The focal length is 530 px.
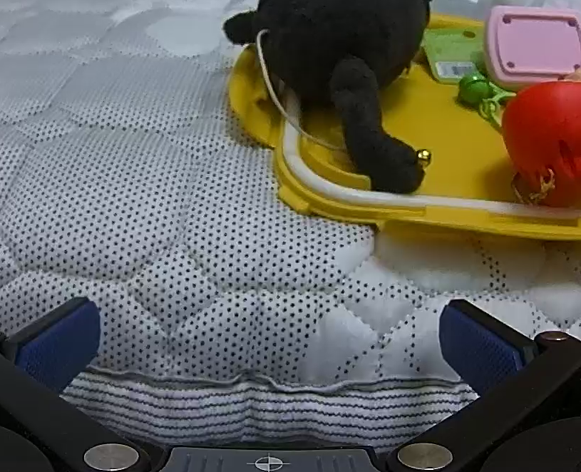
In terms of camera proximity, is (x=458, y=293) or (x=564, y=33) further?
(x=564, y=33)

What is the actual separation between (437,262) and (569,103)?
0.07m

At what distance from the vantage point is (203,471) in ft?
0.20

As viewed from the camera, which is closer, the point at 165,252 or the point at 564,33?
the point at 165,252

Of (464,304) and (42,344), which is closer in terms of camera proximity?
(42,344)

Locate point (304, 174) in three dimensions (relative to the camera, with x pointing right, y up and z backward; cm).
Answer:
(0.5, 2.3, -19.8)

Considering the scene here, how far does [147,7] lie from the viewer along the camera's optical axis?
12.50 inches

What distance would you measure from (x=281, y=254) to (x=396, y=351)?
5.1 cm

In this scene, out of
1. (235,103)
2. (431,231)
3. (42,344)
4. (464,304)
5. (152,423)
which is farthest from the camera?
(235,103)

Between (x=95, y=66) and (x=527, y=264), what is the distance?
226mm

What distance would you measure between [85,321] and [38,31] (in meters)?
0.24

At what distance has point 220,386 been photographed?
169 millimetres

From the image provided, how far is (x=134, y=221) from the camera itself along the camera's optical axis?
0.19 meters

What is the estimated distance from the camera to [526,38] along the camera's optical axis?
239mm

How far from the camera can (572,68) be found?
0.23 meters

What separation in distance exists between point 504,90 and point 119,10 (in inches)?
9.47

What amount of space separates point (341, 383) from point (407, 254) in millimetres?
51

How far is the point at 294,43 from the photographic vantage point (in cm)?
20.5

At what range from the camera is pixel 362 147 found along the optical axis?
0.635 feet

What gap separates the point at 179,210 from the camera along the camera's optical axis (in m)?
0.19

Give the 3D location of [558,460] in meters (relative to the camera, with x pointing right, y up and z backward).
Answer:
(0.036, -0.031, -0.060)

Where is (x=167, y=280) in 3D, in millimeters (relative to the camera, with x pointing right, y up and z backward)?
(-41, -15, -176)

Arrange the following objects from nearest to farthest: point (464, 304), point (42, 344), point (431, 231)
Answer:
1. point (42, 344)
2. point (464, 304)
3. point (431, 231)
